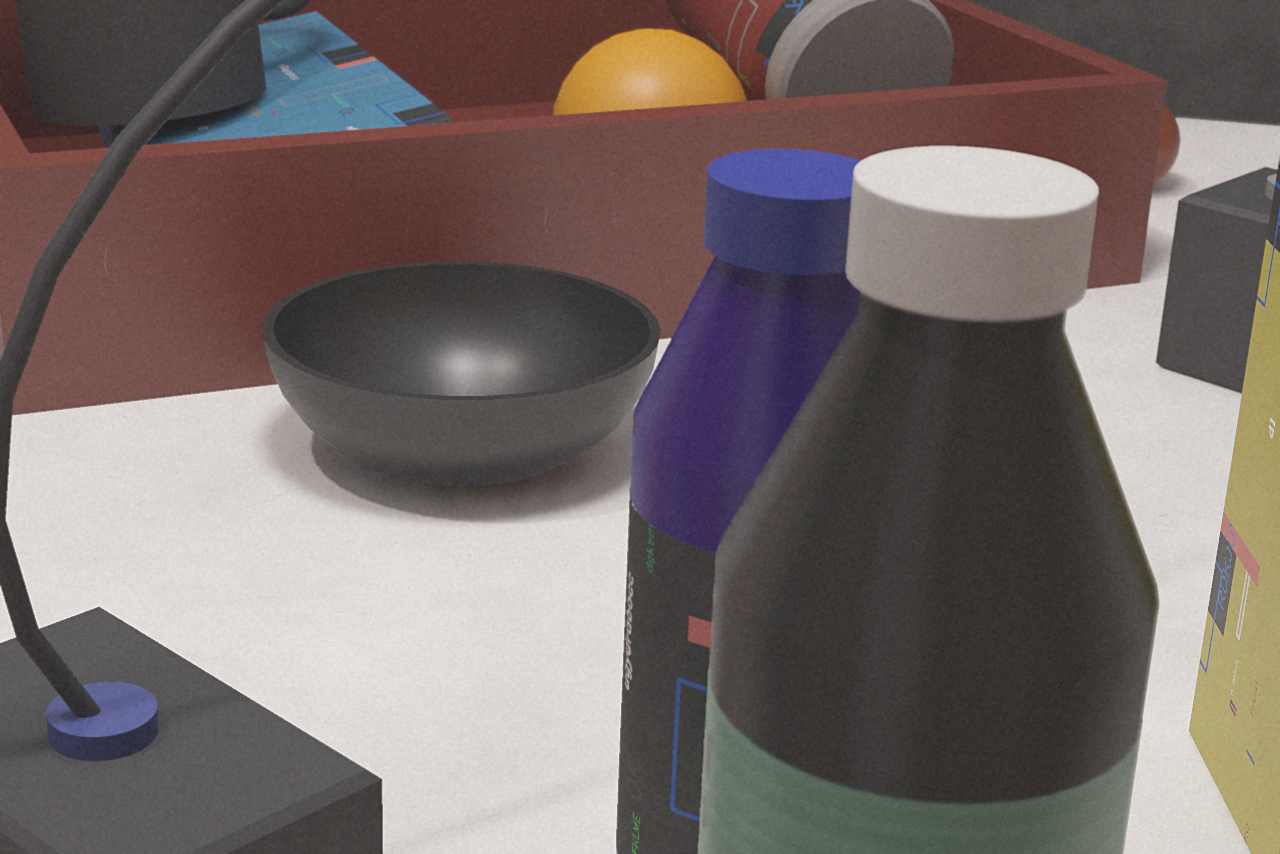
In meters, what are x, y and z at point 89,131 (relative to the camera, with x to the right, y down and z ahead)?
(-0.230, -0.123, 0.904)

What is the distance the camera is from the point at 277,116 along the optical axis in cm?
76.1

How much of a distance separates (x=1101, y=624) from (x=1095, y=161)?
51.5 cm

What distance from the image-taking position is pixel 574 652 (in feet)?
1.702

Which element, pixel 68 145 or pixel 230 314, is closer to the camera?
pixel 230 314

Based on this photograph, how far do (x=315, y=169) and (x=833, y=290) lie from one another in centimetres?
31.5

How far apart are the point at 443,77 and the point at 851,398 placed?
2.339 feet

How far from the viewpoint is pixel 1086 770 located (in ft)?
0.900

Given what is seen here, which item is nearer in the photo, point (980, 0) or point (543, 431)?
point (543, 431)

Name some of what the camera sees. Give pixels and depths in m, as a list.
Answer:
- bottle (937,550): 0.263 m

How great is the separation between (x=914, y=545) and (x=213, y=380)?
0.428 meters

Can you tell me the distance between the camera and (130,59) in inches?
28.90

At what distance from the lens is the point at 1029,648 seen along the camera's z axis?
26.4 cm

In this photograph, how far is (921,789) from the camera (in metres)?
0.269

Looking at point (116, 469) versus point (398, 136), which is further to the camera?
point (398, 136)

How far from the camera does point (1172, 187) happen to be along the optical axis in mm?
904

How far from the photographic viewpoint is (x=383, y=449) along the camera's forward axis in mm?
574

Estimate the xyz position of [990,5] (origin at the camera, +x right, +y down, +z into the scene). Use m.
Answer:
(0.183, -0.220, 1.133)
